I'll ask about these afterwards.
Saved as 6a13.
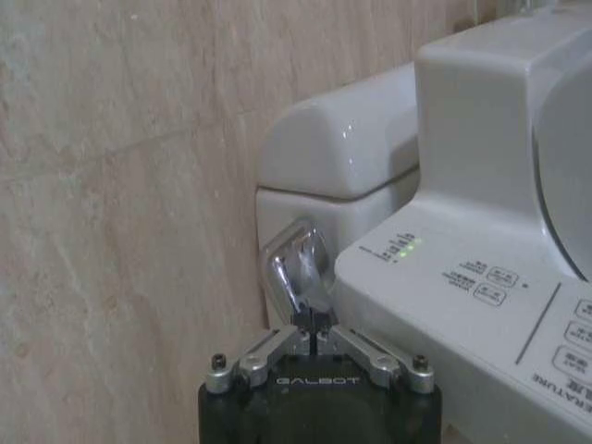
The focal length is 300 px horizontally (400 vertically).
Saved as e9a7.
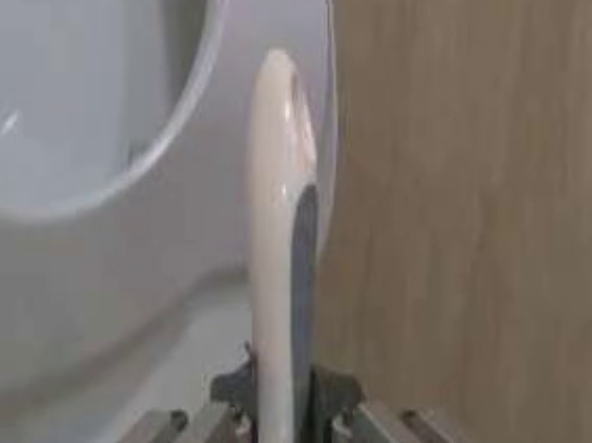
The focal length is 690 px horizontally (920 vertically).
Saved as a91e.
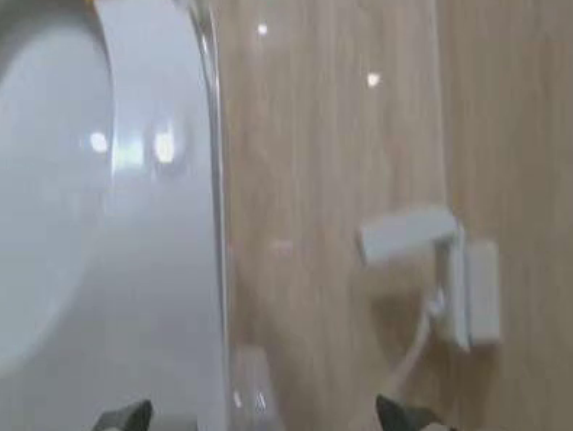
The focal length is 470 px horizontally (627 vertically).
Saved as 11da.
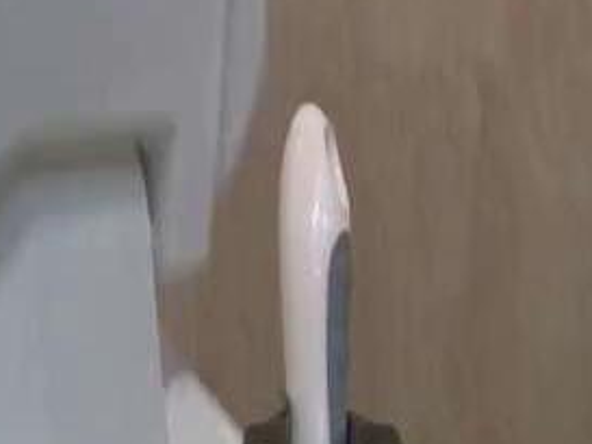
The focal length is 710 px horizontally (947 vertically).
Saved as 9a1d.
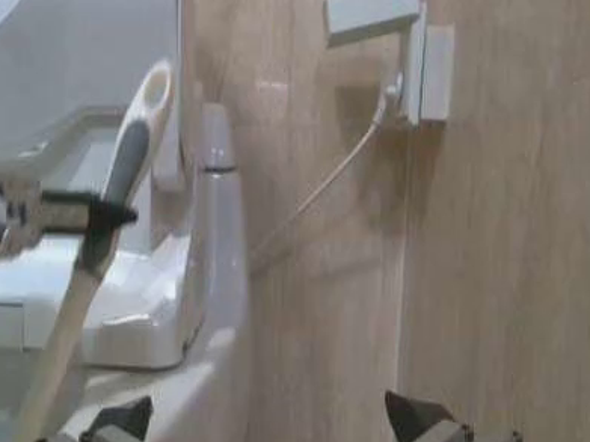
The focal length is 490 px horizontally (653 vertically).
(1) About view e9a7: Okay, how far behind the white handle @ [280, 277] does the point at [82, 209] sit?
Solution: 13.2 centimeters
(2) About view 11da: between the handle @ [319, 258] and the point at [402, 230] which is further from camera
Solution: The point at [402, 230]
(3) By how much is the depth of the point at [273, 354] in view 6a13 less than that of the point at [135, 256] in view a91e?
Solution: 19.3 centimeters
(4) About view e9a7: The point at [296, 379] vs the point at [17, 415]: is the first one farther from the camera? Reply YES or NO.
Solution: NO
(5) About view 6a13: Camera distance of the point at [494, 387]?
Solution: 13.8 centimeters
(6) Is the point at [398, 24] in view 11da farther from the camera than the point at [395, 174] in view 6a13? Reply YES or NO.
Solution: YES
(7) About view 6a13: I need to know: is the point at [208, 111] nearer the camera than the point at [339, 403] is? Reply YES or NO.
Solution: NO
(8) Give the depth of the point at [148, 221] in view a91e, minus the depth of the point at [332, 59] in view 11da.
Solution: -25.0 centimeters
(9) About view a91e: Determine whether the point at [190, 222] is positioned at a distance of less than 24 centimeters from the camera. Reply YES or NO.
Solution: NO
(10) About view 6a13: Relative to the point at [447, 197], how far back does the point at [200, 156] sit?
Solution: 10.1 centimeters
